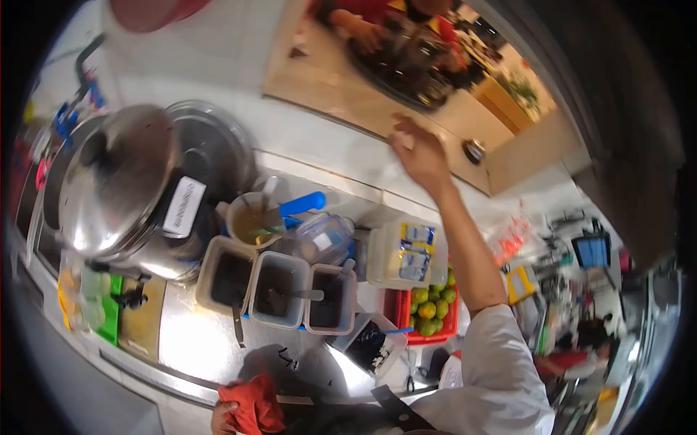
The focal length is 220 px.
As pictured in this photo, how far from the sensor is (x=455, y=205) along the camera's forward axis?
32.1 cm

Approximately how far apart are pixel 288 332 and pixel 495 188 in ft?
2.228

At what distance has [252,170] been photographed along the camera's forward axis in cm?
47.0

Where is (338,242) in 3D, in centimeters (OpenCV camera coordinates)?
(-3.4, 6.4, 61.6)

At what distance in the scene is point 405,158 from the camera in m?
0.339

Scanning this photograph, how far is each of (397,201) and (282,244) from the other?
0.326 m

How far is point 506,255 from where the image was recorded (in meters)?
0.557

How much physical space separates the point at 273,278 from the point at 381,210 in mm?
325

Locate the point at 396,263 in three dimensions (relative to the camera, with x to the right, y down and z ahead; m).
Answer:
(0.093, 0.089, 0.446)

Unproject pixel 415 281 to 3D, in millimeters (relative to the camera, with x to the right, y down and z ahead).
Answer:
(142, 137, 468)

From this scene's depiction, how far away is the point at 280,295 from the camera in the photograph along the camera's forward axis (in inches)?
19.73

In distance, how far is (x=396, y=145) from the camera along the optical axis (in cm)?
35.0

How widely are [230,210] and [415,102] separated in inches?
20.14

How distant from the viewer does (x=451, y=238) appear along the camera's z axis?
343mm

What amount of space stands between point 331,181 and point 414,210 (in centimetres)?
25.0

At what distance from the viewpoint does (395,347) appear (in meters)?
0.510

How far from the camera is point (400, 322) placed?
61.2cm
